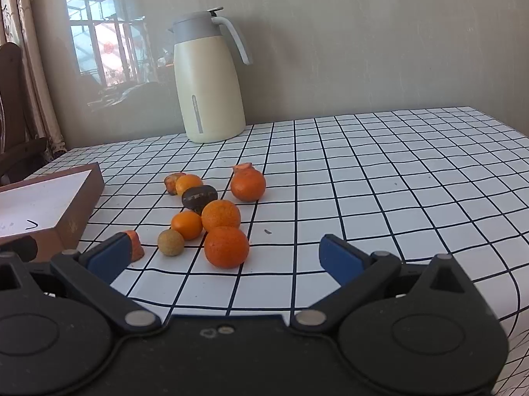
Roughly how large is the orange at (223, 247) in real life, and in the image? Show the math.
Actual size ≈ 3.9 cm
Opposite edges: (204, 247), (249, 247)
Size in pixels = 249 - 204 = 45 px
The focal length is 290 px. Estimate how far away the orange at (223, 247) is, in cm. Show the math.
Depth = focal length × actual size / size in pixels = 290 × 3.9 / 45 = 25.1 cm
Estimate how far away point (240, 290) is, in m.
0.217
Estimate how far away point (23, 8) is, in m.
0.643
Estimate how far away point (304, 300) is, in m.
0.192
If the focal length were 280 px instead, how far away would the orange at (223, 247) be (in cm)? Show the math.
Depth = focal length × actual size / size in pixels = 280 × 3.9 / 45 = 24.3 cm
